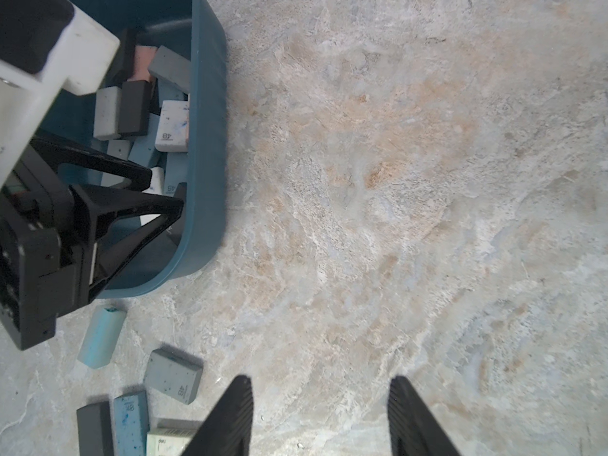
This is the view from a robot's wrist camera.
(1) If the block eraser @ (94, 425) must leave the photo by the nearest side, which way does it travel, right or left?
Solution: Left
(2) If your eyes travel up the frame, which of the block eraser @ (94, 425) or the white eraser @ (171, 140) is the final one they meet?
Solution: The white eraser
(3) If a conveyor moved the white eraser @ (171, 140) sideways until it reached the gripper, would it carry the white eraser @ (171, 140) left or right in the camera image?
Solution: Right
